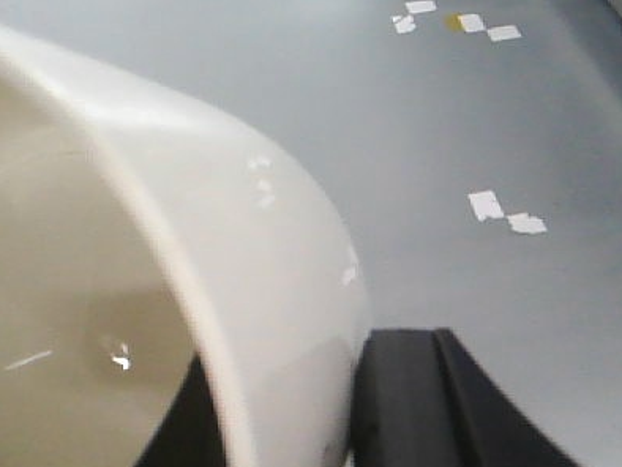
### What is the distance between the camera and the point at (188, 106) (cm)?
approximately 12.4 cm

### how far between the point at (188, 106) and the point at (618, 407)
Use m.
approximately 1.181 m

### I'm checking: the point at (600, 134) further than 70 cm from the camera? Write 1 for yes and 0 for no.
1

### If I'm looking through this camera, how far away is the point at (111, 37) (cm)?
approximately 195.2 cm

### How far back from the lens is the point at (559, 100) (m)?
approximately 1.639 m

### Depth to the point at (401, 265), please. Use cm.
approximately 135.0 cm

